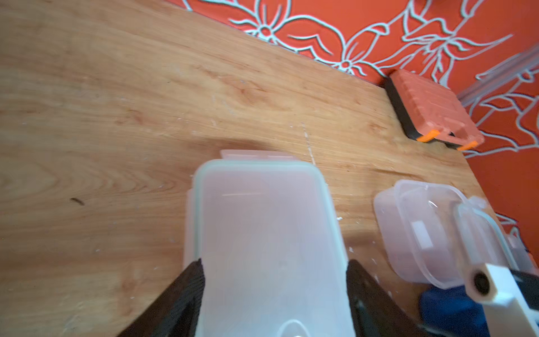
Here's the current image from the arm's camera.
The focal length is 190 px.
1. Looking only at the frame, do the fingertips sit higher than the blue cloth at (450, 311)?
Yep.
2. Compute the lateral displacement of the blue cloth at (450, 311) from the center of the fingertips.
Right 235 millimeters.
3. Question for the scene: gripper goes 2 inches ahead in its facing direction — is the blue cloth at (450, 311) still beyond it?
Yep.
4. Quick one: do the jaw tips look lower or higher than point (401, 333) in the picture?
Higher.
